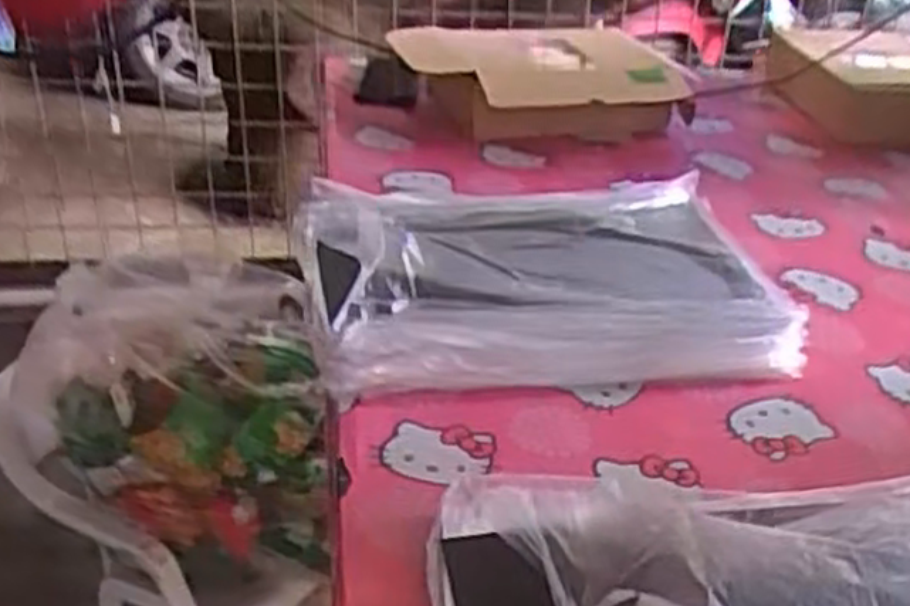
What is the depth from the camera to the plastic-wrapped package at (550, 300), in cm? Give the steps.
Opposite edges: (312, 325), (797, 303)
True span across the line of sight ≈ 43.1 cm
Apparent span = √((797 − 312)² + (325 − 303)²) = 485 px
Focal length ≈ 1090 px
Depth = focal length × true span / apparent span = 1090 × 43.1 / 485 = 96.9 cm
